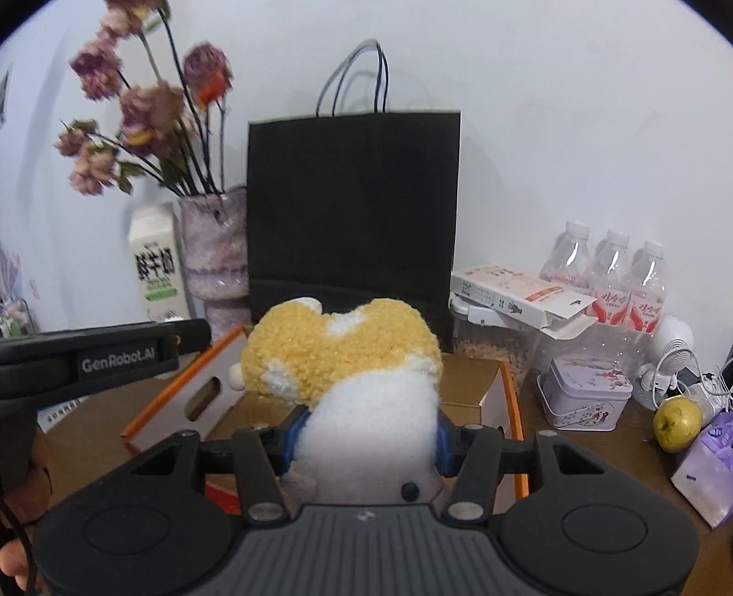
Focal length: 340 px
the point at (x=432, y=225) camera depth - 31.9 cm
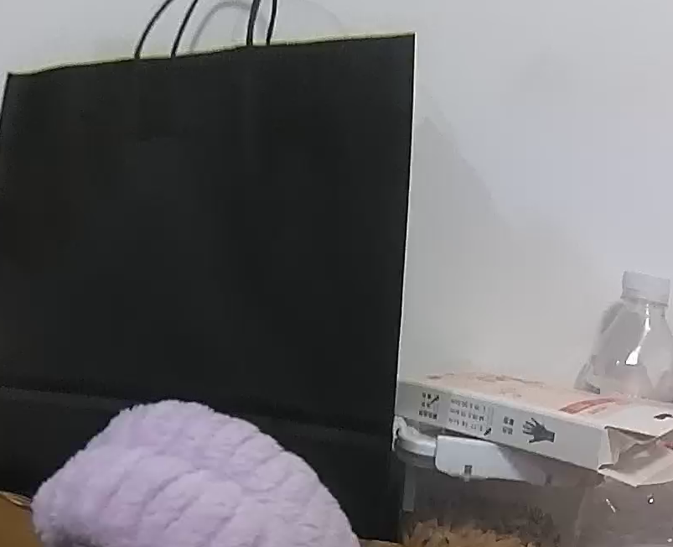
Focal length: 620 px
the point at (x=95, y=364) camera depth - 32.4 cm
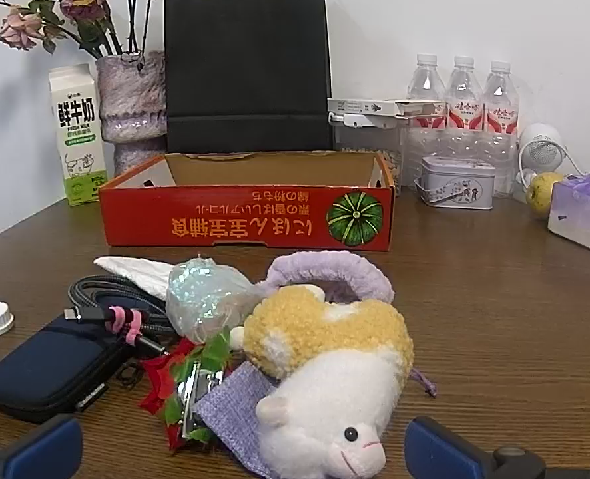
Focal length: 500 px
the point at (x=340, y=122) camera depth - 71.3 cm
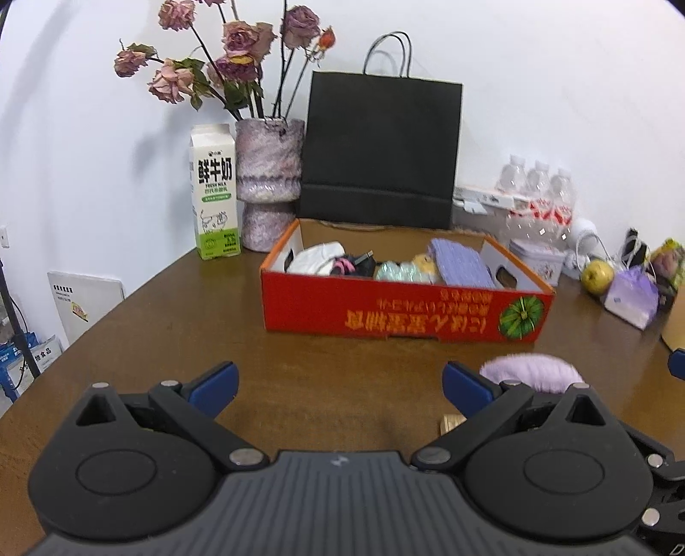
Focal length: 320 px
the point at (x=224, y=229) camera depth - 52.0 cm
